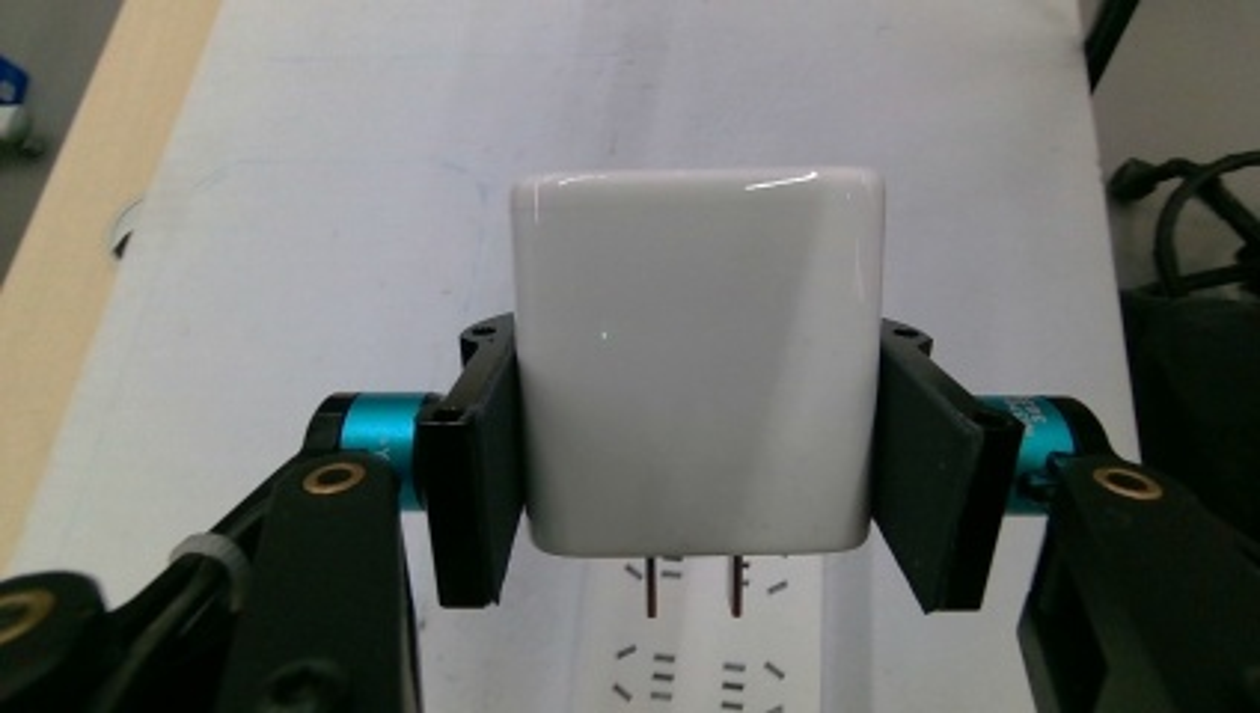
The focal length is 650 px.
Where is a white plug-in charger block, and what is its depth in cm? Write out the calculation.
Position in the image: (696, 274)
Edges: (698, 173), (698, 554)
Size in pixels = 554 - 173 = 381 px
Actual size ≈ 5.3 cm
Depth = focal length × actual size / size in pixels = 650 × 5.3 / 381 = 9.0 cm
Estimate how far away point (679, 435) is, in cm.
8.9
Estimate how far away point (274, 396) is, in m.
0.326
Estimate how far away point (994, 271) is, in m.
0.306
